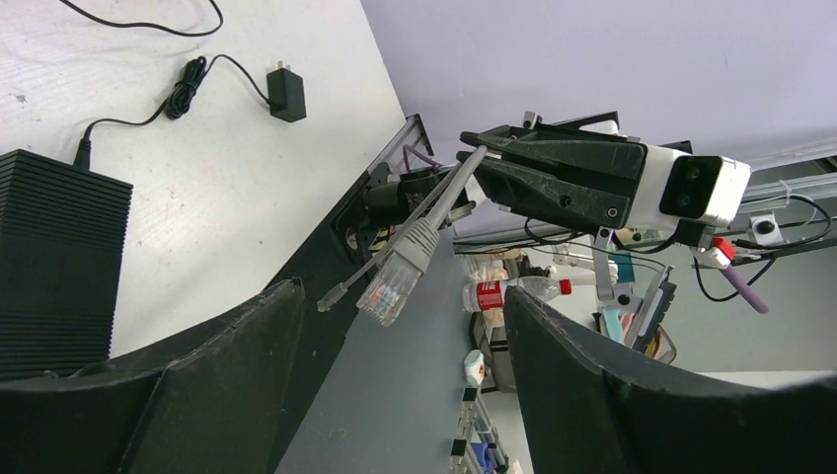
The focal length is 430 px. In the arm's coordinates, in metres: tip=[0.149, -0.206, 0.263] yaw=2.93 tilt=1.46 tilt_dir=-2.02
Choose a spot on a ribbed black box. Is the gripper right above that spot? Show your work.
Ribbed black box: at (65, 204)
Spot straight below the gripper: (45, 338)
Gap right in the image ≈ -0.015 m, after correcting for the viewing angle (in raw pixels, the point is right of the landing spot)
Gap up in the image ≈ 0.079 m
Image right, in the arm's axes = (cos(yaw), sin(yaw)) = (cos(2.93), sin(2.93)) = (-0.978, 0.210)
Image up, in the arm's axes = (-sin(yaw), cos(yaw)) = (-0.210, -0.978)
Move = gap right × image right + gap up × image up = -0.015 × (-0.978, 0.210) + 0.079 × (-0.210, -0.978) = (-0.002, -0.080) m
New position = tip + move = (0.149, -0.206) + (-0.002, -0.080) = (0.147, -0.286) m
Length of the move = √((-0.002)² + (-0.080)²) = 0.080 m
Lined up (within 0.02 m)? 0.080 ≥ 0.02, so no
